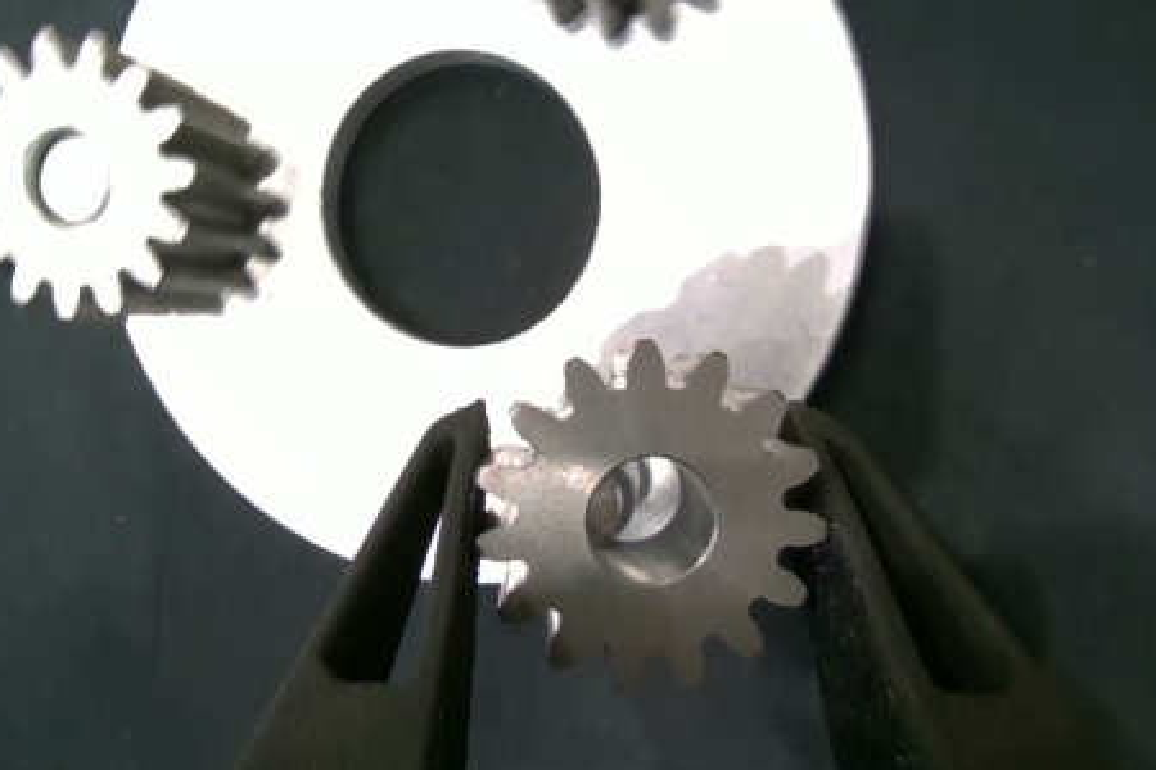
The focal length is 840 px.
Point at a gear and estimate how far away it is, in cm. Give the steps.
Pixel: (114, 170)
Endpoints: (50, 288), (175, 82)
Size in the image = √((175 − 50)² + (288 − 82)²) = 241 px
Actual size ≈ 3.7 cm
Distance = focal length × actual size / size in the image = 840 × 3.7 / 241 = 12.9 cm
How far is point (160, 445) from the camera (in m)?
0.17
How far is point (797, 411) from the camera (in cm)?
11.9
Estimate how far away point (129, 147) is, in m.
0.12
